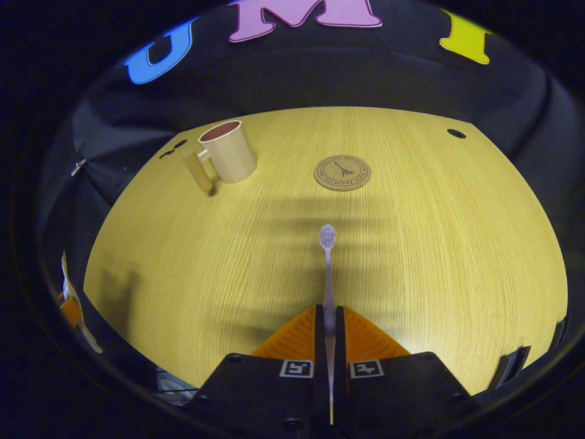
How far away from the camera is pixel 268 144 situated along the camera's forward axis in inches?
15.59

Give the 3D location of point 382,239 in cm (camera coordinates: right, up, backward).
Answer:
(10.5, -2.7, -21.1)

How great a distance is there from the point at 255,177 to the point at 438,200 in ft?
0.968

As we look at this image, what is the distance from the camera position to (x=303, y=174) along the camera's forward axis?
31.0 centimetres

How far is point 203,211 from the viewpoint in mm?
305

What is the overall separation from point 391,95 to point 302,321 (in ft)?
1.998

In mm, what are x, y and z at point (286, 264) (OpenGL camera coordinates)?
(-7, -57, -219)

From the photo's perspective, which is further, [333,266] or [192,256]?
[192,256]

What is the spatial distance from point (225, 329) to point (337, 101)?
0.635 m

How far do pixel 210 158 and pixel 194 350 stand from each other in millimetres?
315

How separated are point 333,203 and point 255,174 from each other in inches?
6.18

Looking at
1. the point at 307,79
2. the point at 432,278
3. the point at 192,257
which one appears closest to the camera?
the point at 432,278

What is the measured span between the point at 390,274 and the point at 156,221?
0.405 m

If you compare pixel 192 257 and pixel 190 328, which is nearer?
pixel 190 328

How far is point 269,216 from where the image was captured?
0.268 m

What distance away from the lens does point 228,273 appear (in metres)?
0.226

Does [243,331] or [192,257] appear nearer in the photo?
[243,331]

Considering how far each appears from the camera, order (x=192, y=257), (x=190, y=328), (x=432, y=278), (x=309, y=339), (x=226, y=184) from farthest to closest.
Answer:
(x=226, y=184)
(x=192, y=257)
(x=190, y=328)
(x=432, y=278)
(x=309, y=339)

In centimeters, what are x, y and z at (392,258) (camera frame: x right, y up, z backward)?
(11.0, -4.9, -19.4)

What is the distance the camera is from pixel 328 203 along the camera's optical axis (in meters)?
0.261

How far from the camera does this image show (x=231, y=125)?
29.7 centimetres

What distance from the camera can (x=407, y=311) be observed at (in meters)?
0.153

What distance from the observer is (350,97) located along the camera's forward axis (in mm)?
443
